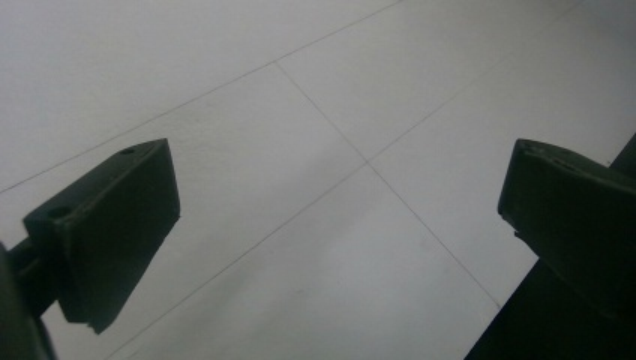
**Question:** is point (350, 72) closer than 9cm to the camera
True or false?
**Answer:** False

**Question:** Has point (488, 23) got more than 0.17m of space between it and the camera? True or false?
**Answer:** True

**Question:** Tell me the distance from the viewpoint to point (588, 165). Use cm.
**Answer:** 6.6cm

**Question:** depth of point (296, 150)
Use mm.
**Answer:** 192mm

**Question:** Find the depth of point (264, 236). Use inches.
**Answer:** 6.6in

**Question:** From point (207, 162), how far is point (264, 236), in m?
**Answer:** 0.052m

